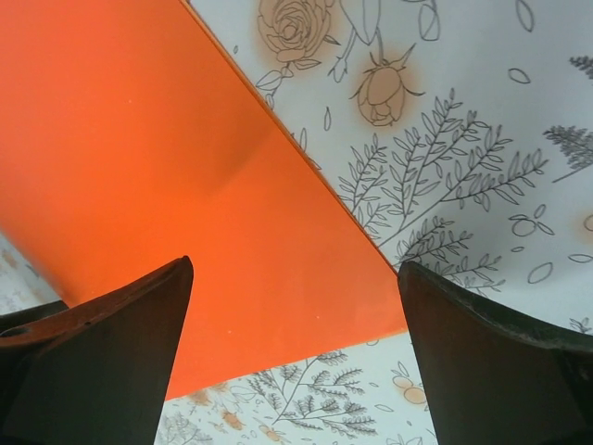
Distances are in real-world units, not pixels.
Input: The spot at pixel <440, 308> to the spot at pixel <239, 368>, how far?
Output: 17.8 cm.
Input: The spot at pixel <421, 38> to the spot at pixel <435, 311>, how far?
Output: 8.2 cm.
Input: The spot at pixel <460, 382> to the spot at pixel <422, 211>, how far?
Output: 6.2 cm.
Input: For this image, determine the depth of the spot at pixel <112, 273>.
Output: 25.9 cm.
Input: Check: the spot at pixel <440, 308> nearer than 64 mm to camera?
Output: No.
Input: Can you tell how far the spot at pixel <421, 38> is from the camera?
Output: 10.8 cm.
